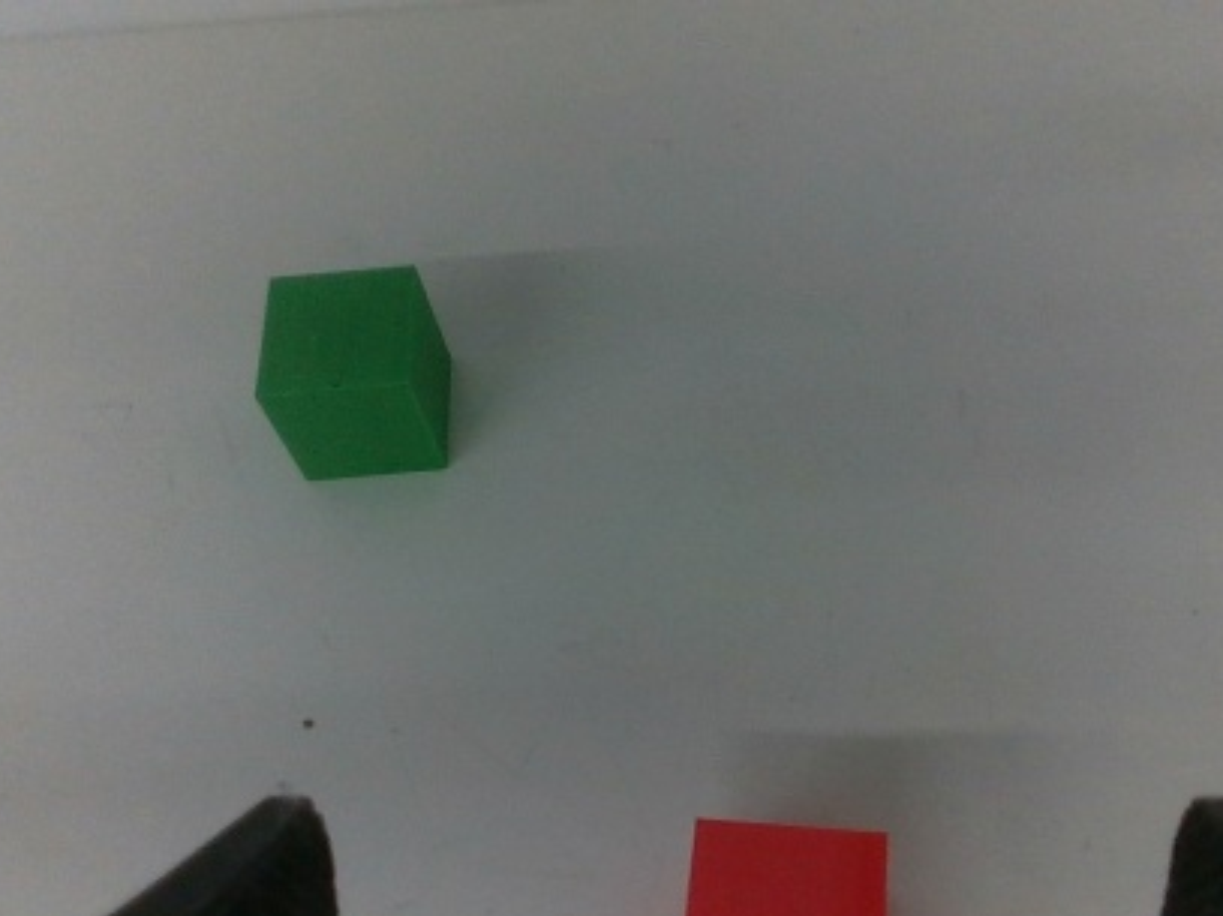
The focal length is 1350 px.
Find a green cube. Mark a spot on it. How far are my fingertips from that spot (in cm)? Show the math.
Where the fingertips would meet: pixel (737, 913), depth ≈ 11.9 cm
Green cube: pixel (356, 361), depth ≈ 43.4 cm
Forward = object depth − fingertip depth = 43.4 − 11.9 = 31.5 cm
Right of the fingertips ≈ -10.2 cm
Down from the fingertips ≈ -9.1 cm
Total distance = √(forward² + right² + down²) = √(31.5² + (-10.2)² + (-9.1)²) = 34.3 cm
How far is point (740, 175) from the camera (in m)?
0.537
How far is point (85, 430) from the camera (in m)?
0.500
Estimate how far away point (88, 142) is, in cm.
58.5
